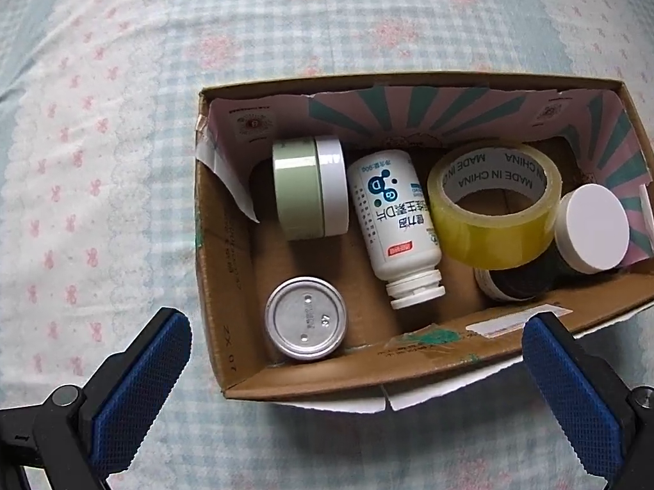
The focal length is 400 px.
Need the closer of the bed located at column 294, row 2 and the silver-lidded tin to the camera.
silver-lidded tin
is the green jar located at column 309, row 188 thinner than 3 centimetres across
nope
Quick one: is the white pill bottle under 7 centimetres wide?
yep
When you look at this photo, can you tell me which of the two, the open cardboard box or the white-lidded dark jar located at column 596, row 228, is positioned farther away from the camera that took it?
white-lidded dark jar
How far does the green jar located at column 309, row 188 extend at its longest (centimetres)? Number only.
6.4
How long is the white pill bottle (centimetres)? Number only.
10.5
